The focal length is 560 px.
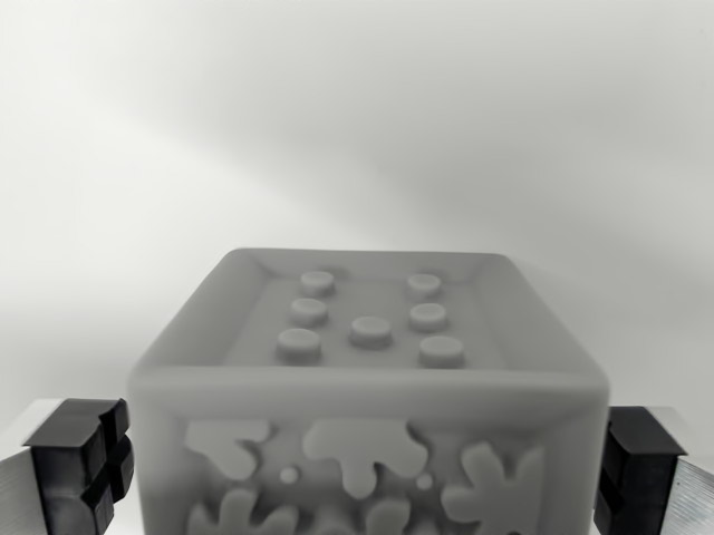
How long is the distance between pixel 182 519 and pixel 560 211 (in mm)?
87

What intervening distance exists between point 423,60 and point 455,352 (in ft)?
0.20

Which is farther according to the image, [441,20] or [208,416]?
[441,20]

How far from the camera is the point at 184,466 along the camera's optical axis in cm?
6.8

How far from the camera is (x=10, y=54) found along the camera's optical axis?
10.7cm

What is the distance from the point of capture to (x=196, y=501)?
0.229 feet

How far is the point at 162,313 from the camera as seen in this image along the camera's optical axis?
121 millimetres

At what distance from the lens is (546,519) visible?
7.1 cm

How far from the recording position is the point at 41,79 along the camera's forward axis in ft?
0.35

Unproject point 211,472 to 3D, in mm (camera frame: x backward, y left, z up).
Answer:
(-69, 19, -25)

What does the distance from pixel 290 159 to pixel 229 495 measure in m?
0.07

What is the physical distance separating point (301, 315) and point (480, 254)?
47 millimetres

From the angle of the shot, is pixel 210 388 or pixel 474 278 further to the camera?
pixel 474 278

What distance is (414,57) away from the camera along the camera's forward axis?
10.6cm

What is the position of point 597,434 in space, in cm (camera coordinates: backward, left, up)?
(-6.8, -2.8, -2.0)

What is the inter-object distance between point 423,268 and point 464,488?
4.9cm

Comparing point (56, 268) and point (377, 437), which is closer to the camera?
point (377, 437)

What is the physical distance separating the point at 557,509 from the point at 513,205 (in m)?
0.06

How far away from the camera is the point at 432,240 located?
4.54 inches

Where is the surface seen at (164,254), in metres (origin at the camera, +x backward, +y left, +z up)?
(-0.117, 0.041, 0.003)

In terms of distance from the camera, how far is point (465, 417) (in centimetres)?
6.6
